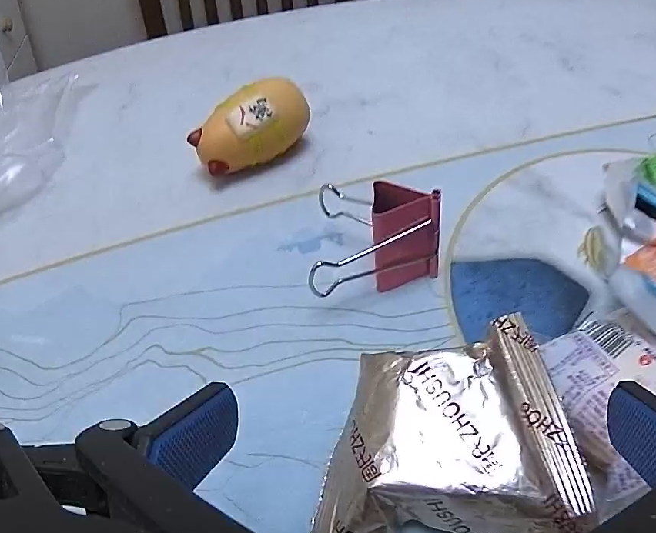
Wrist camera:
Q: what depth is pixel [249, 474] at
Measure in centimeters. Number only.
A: 22.2
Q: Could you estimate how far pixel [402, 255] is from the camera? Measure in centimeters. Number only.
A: 27.3
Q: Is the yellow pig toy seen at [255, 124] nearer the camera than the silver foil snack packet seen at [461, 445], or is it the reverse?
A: silver foil snack packet
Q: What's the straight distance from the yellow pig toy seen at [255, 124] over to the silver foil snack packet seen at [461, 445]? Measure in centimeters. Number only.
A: 22.7
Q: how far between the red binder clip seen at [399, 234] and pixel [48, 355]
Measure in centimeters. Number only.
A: 19.1
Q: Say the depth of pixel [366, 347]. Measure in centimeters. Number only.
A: 26.2
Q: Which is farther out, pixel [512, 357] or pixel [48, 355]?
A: pixel [48, 355]
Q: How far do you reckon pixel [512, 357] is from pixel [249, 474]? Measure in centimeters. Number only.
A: 11.4
